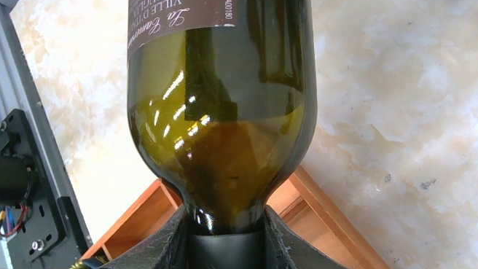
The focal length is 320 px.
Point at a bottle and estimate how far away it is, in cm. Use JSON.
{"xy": [222, 71], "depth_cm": 9.6}
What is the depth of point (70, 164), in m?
0.38
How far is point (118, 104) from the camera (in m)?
0.35
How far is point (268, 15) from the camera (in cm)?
10.0
